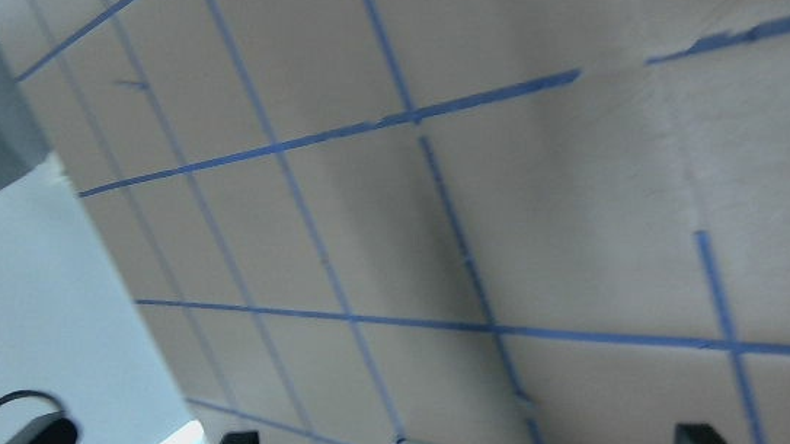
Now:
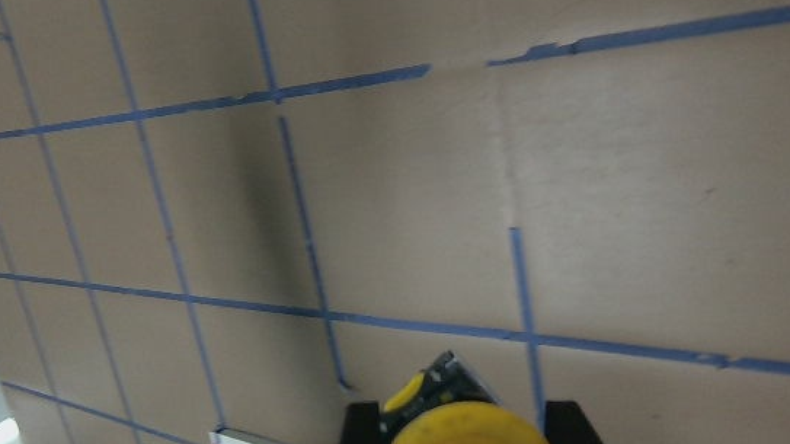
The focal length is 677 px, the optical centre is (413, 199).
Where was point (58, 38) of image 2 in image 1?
[193, 83]
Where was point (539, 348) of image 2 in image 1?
[744, 357]
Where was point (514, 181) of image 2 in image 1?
[694, 182]
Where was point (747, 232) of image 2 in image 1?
out of view
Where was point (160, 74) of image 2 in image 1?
[295, 108]
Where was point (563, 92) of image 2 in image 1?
[747, 81]
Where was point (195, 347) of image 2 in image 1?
[363, 363]
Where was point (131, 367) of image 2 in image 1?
[303, 382]
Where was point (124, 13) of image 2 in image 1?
[252, 52]
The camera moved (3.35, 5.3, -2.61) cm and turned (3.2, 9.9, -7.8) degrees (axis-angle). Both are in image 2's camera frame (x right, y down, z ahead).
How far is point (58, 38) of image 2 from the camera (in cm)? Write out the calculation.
Same point in image 1: (193, 83)
Lens distortion: small
Corrected for the turn = (193, 83) rotated by (-3.2, -9.9, 7.8) degrees = (75, 76)
Parallax in y = 76 - 38 = 38 px
Pixels from centre = 76 - 199 = -123 px
Depth = (focal length * move down - pixels from centre * move ahead) / parallax = (677 * 5.3 - (-123) * (-2.61)) / 38 = (3588.1 - 321.03) / 38 = 3267.07 / 38 = 86.0 cm
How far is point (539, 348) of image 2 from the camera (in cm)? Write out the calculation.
Same point in image 1: (744, 357)
Lens distortion: small
Corrected for the turn = (744, 357) rotated by (-3.2, -9.9, 7.8) degrees = (588, 420)
Parallax in y = 420 - 348 = 72 px
Pixels from centre = 420 - 199 = 221 px
Depth = (focal length * move down - pixels from centre * move ahead) / parallax = (677 * 5.3 - 221 * (-2.61)) / 72 = (3588.1 - (-576.81)) / 72 = 4164.91 / 72 = 57.8 cm
